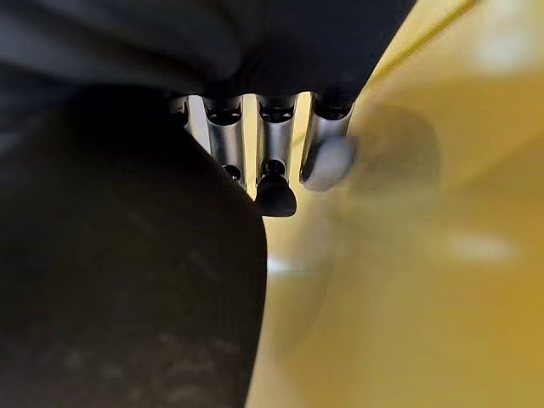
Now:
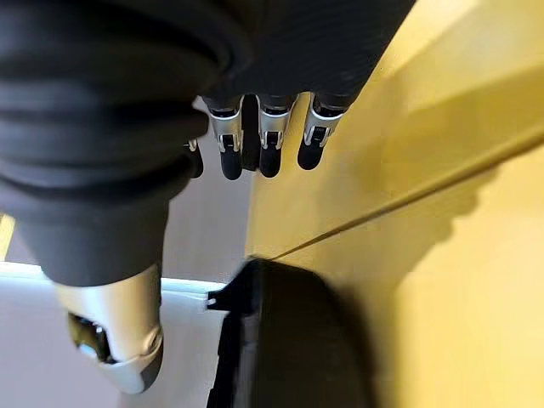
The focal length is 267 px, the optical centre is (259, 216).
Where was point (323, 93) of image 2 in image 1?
on the gripper
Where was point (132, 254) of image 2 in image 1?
on the gripper
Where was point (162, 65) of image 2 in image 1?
on the gripper
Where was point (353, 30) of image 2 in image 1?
on the gripper
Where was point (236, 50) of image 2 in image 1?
on the gripper
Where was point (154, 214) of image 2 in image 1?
on the gripper
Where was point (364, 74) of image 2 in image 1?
on the gripper
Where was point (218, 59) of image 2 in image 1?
on the gripper
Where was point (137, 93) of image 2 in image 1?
on the gripper
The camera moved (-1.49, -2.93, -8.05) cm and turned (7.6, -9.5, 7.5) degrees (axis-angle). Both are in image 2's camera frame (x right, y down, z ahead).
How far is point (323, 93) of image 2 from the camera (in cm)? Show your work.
Same point in image 1: it moves with the camera, so can't triangulate
Depth by eye ≈ 9.2 cm
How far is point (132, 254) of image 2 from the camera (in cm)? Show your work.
Same point in image 1: it moves with the camera, so can't triangulate
Depth by eye ≈ 7.1 cm
